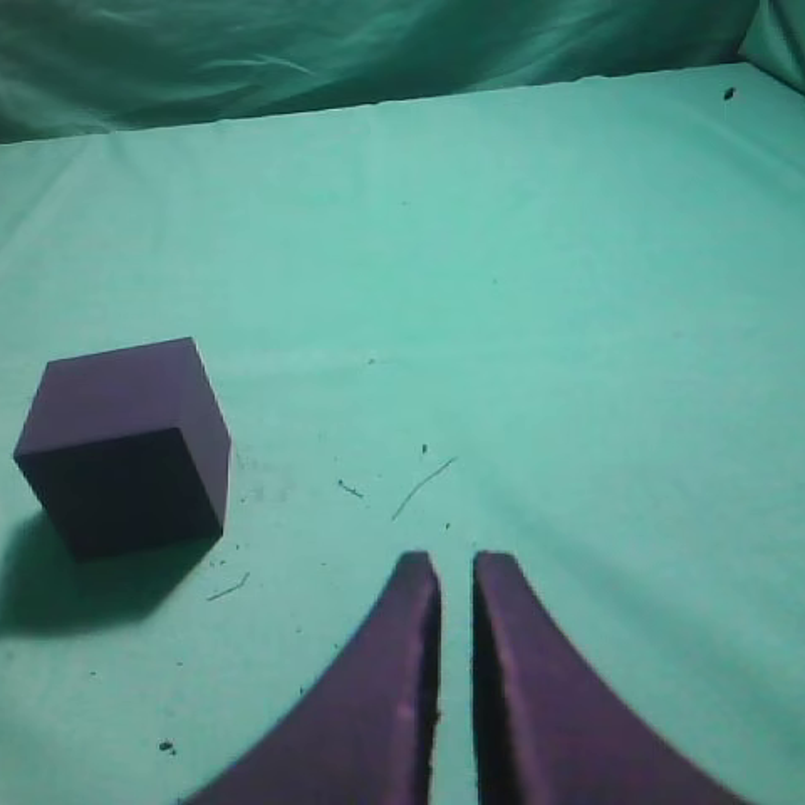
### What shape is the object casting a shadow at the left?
Roughly a cube

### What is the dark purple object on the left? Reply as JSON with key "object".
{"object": "block"}

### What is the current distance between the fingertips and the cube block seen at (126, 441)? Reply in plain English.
The gap from the gripper tips to the cube block seen at (126, 441) is around 0.178 metres.

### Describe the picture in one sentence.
A dark purple block sits on the left of a green cloth scattered with small dark bits of debris, with two gripper fingers at the bottom of the view.

